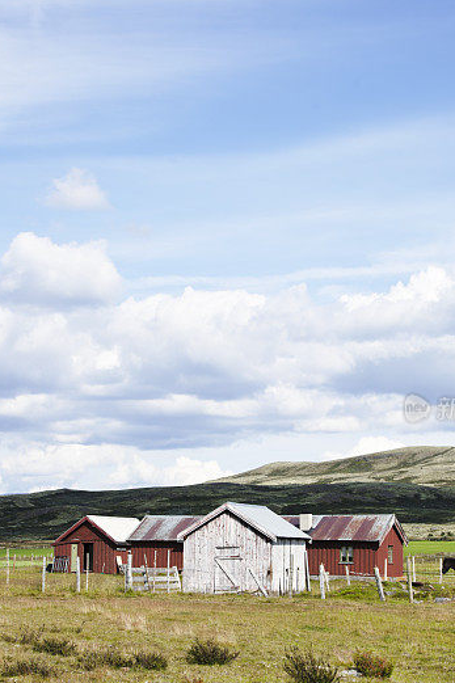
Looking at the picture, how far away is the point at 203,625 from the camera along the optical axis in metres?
26.9

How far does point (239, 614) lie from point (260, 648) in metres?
11.6

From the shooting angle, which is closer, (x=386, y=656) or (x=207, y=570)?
(x=386, y=656)

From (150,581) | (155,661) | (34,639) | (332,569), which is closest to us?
(155,661)

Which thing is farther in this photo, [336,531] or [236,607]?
[336,531]

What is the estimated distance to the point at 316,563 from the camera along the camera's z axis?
61.2 meters

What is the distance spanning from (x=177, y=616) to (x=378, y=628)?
7.95m

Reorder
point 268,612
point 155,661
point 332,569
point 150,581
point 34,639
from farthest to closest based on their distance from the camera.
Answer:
point 332,569 → point 150,581 → point 268,612 → point 34,639 → point 155,661

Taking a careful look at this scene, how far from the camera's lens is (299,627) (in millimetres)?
27997

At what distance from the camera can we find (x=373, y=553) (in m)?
59.1

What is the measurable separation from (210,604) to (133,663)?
823 inches

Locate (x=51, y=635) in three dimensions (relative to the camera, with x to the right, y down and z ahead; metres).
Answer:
(-5.19, 8.73, 22.92)

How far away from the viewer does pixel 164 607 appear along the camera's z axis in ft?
116

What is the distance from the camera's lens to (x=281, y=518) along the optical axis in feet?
196

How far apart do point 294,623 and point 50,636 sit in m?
10.4

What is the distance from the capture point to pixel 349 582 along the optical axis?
52.8 m

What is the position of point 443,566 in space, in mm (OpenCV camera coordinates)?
(14818, 15582, 52534)

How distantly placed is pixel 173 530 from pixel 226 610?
28294 millimetres

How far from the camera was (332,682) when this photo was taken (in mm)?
16566

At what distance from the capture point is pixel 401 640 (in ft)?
80.7

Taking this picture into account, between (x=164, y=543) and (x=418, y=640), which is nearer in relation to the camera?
(x=418, y=640)

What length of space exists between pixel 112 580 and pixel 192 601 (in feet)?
57.4

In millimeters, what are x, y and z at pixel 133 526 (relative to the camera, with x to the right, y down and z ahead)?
(-8744, 17348, 72525)
